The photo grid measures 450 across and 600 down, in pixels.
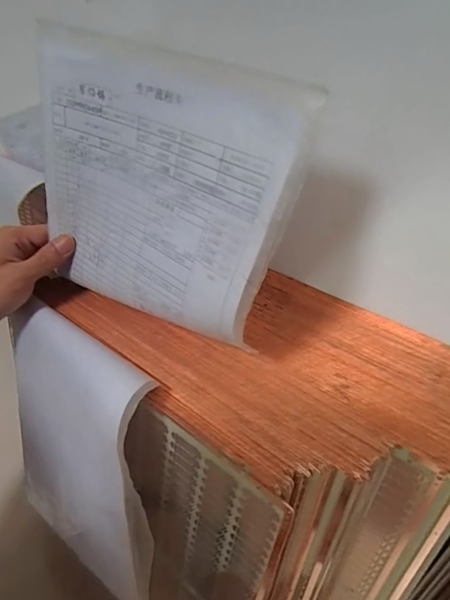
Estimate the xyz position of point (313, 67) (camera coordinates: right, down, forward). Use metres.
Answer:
(0.056, -0.149, 0.257)

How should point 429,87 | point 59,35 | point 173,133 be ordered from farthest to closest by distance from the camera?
point 429,87 > point 59,35 > point 173,133

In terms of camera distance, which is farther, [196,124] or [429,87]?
[429,87]

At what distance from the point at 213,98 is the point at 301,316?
0.190 metres

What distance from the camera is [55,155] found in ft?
1.066

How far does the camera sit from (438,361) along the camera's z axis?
0.302 m

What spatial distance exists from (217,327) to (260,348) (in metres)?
0.063

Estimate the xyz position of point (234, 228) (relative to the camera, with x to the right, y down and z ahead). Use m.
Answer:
(0.006, -0.045, 0.251)

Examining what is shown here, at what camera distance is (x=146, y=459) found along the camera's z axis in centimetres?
39.0

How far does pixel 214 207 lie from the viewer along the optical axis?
0.846 ft

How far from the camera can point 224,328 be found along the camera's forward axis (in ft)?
0.893

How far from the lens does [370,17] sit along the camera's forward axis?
0.249 metres

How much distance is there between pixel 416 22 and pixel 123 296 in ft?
0.956

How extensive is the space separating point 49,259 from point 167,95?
0.595 feet

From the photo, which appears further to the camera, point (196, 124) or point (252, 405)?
point (252, 405)

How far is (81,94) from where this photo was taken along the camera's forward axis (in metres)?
0.291

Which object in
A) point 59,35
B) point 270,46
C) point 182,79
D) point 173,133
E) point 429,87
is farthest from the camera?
point 429,87

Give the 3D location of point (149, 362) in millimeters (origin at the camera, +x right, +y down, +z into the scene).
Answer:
(-62, 51, 328)

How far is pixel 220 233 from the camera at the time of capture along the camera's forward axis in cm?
25.7

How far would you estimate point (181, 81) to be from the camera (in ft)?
0.784

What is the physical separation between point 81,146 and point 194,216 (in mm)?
113

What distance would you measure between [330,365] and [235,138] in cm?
17.9

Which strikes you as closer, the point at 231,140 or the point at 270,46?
the point at 270,46
